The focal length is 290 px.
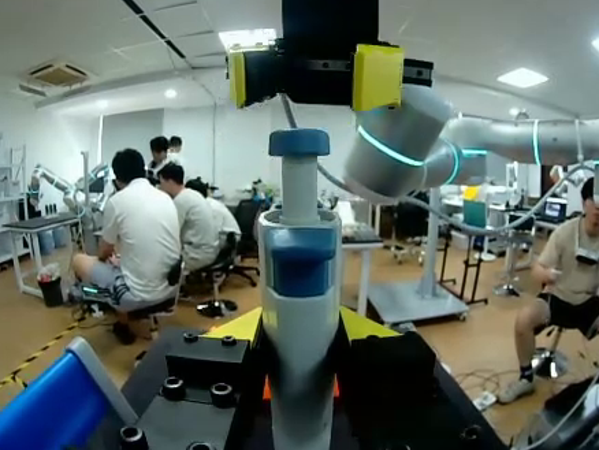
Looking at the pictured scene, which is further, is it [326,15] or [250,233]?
[250,233]

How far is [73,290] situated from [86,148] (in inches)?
164.42

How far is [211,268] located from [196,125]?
3768mm

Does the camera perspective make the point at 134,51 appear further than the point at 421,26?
Yes

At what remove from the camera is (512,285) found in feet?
8.331

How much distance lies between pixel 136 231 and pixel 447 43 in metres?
3.352

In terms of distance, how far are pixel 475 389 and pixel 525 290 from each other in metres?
1.924

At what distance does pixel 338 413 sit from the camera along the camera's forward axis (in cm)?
44.8

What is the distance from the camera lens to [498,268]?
10.546 feet

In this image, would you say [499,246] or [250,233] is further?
[499,246]

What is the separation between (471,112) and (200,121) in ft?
17.979

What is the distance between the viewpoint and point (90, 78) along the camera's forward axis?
2.946m

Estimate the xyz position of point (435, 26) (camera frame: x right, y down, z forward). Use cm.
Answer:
(134.1, -189.6, 210.7)

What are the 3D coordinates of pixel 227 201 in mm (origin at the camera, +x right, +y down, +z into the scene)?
(-1235, -390, 4894)

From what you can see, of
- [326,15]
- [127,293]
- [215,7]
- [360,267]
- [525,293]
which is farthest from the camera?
[360,267]

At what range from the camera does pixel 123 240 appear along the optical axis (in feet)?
4.358

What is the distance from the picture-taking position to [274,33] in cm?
246.2

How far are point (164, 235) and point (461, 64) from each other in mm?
3850

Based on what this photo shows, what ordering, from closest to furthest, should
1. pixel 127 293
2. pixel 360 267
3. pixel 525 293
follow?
pixel 127 293, pixel 525 293, pixel 360 267

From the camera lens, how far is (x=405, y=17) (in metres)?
2.022

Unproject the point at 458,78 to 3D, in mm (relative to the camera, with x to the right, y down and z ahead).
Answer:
(2393, -2126, 3448)

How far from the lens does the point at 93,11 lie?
145.3 centimetres

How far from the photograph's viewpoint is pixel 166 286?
4.647ft
